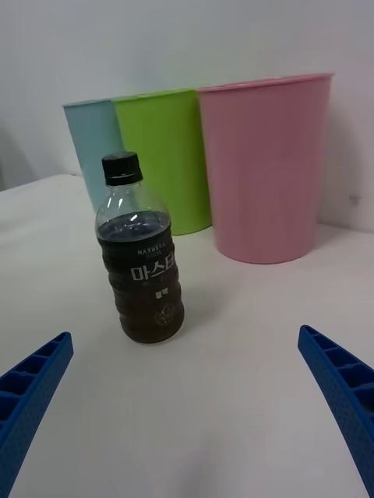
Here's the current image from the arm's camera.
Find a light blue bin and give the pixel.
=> 92,152
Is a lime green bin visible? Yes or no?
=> Yes
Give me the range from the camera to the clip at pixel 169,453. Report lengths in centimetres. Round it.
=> I can't see the clip here.
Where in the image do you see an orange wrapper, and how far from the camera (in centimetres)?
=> I can't tell, because I don't see any orange wrapper.
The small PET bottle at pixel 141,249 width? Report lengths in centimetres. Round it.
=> 6 cm
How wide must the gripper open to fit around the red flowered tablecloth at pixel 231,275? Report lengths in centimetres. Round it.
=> This image doesn't seem to have a red flowered tablecloth in it.
